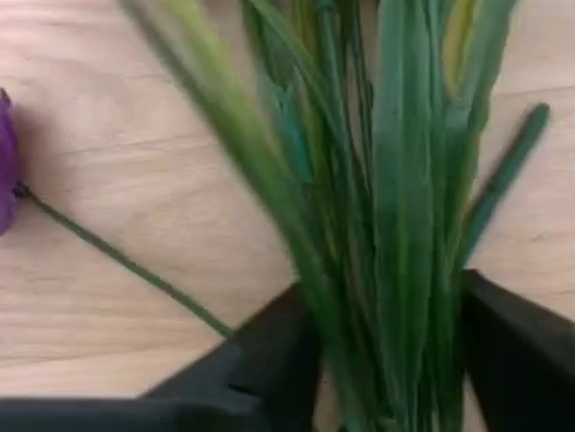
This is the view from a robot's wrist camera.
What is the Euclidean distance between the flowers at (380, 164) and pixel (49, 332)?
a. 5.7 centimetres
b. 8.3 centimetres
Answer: b.
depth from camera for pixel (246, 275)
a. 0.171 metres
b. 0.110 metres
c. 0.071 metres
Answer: b.
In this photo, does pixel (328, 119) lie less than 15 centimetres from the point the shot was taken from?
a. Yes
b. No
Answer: a.
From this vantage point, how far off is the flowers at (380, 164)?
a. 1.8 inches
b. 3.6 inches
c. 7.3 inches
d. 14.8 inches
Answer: b.
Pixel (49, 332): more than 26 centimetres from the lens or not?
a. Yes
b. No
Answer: b.
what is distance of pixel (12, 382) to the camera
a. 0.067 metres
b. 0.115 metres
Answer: b.
